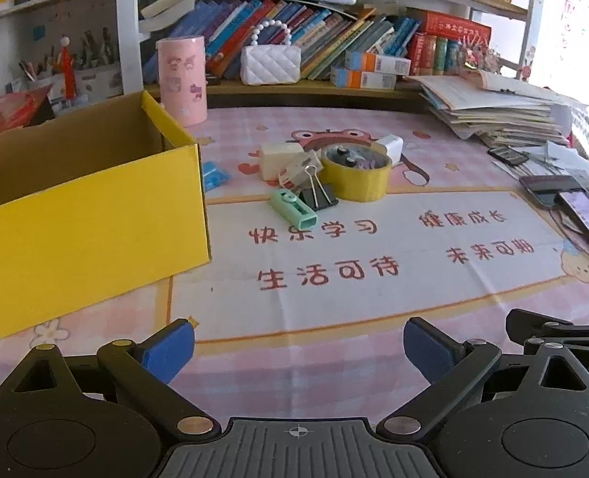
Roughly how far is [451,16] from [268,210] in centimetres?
76.0

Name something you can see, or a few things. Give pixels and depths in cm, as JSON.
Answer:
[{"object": "yellow box", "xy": [62, 232], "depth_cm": 21.8}]

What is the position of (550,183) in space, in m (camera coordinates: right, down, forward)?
(0.427, -0.093, 0.471)

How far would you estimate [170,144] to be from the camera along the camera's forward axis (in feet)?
1.012

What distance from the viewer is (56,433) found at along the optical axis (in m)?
0.050

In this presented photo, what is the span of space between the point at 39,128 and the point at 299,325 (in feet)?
1.208

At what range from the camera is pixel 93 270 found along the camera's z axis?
0.820ft

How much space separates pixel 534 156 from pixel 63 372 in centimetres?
77.3

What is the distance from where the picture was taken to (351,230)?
1.221 ft

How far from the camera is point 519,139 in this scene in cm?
60.6

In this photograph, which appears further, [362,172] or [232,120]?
[232,120]

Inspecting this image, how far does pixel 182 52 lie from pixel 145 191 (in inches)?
15.42

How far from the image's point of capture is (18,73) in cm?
63.9

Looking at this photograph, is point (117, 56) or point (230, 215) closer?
point (230, 215)

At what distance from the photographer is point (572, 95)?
3.376 ft

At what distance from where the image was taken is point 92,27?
70.5 centimetres

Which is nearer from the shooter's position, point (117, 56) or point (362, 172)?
point (362, 172)

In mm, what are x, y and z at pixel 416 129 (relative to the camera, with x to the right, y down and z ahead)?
(244, -220, 656)
